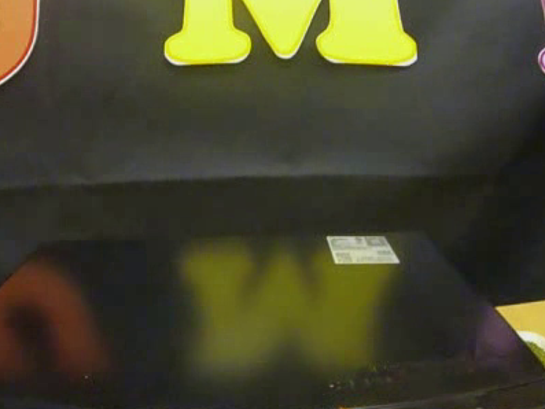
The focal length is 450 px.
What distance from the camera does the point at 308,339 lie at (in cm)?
19.8

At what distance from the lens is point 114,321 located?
0.207 metres

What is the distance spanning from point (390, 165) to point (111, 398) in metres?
0.497

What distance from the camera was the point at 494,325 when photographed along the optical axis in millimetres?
206

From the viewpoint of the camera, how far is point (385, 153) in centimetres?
56.6

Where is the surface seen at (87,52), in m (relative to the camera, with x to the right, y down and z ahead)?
(-0.227, -0.223, 0.491)

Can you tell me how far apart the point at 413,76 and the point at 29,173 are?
0.529 meters

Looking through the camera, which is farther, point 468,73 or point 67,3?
point 468,73

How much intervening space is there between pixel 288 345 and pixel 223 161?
38.3 centimetres

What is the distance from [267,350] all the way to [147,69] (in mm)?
443

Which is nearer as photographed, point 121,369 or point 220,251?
point 121,369

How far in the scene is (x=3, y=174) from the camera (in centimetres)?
50.6

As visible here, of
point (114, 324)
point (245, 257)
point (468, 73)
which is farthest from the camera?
point (468, 73)

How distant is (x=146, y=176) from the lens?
53.7cm

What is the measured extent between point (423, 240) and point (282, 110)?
294mm

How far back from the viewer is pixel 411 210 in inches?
23.22

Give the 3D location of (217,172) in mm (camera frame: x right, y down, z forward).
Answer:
(-68, -47, 548)

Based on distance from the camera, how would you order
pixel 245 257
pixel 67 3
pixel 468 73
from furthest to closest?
pixel 468 73 > pixel 67 3 > pixel 245 257

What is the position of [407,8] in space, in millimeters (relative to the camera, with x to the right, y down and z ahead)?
(189, -306, 530)

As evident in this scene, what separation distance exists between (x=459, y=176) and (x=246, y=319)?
1.570ft

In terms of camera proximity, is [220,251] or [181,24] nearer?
[220,251]

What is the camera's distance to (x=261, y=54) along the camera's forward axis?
0.525m

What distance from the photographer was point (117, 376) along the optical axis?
0.544ft
